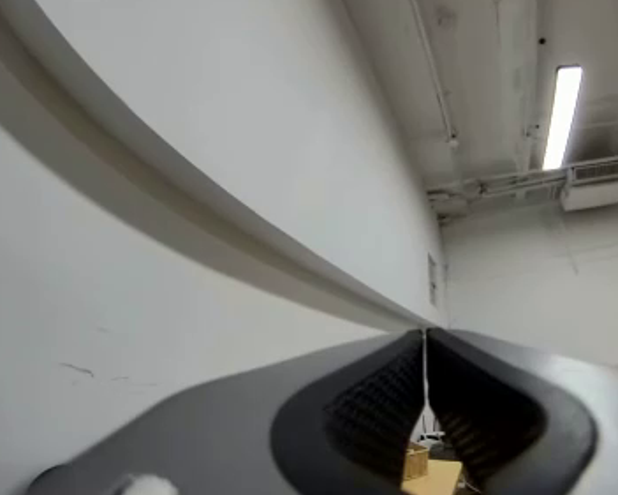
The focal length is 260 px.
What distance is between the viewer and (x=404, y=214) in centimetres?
207.9

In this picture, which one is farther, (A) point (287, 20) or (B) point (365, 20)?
(B) point (365, 20)

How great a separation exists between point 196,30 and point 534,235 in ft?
13.11

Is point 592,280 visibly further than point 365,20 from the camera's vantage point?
Yes

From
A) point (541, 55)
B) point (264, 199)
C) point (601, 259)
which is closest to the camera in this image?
point (264, 199)

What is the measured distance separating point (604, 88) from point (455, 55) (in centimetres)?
175.6

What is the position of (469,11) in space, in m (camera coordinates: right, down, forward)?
(1.031, -1.764, 1.227)

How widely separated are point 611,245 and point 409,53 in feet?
11.76

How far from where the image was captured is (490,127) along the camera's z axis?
208.8 cm

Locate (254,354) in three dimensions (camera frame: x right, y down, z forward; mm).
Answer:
(-199, 368, 956)

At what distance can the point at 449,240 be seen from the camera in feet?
11.46

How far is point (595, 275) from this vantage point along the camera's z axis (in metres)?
2.05

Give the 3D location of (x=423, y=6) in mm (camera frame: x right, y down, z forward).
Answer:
(682, -1771, 1328)

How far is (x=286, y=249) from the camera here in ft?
3.45

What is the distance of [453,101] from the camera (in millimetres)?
1973

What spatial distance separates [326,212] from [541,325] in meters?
3.17

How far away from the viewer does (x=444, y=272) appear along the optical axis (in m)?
3.36

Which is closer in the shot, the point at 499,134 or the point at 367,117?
the point at 367,117

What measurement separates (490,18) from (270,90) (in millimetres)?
1865

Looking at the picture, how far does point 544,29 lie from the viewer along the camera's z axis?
1094 mm

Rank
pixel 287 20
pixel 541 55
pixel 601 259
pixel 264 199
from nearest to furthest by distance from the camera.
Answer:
pixel 264 199
pixel 287 20
pixel 541 55
pixel 601 259

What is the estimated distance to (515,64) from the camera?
1410mm

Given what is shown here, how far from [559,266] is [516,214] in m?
1.00
